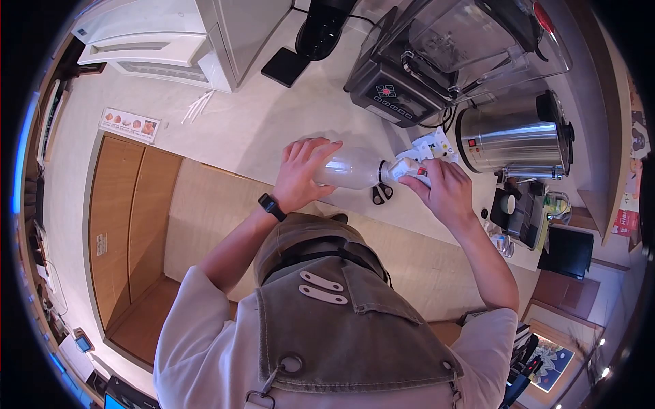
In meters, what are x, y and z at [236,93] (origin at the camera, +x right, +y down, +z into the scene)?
(-0.252, -0.288, 0.434)

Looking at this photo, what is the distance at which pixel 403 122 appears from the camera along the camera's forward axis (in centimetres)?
49.0

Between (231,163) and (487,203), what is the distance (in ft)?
3.12

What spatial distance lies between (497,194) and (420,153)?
1.903ft

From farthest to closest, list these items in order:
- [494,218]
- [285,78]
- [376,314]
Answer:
1. [494,218]
2. [285,78]
3. [376,314]

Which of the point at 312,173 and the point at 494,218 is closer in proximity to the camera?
the point at 312,173

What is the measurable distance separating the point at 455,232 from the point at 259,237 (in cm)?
35.8

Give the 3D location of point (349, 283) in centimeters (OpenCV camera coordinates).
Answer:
(2.1, 11.5, 29.8)

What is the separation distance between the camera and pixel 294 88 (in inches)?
18.67

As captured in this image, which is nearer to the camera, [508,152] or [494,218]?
[508,152]

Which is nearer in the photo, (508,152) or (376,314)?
(376,314)

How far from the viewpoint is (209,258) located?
1.013 ft

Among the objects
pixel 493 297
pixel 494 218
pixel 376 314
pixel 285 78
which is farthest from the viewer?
pixel 494 218

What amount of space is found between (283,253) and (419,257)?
1.62 m

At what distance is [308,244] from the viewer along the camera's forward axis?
0.43m

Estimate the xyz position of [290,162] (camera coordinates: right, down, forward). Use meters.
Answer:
(-0.088, -0.084, 0.396)

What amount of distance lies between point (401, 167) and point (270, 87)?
15.20 inches

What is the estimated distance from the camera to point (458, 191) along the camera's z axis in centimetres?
29.3

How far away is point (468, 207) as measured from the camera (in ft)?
1.02

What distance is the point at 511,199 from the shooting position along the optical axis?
69.3cm

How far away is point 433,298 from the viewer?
1907 mm

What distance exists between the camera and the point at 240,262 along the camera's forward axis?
1.144 ft

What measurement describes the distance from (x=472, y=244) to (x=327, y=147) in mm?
316
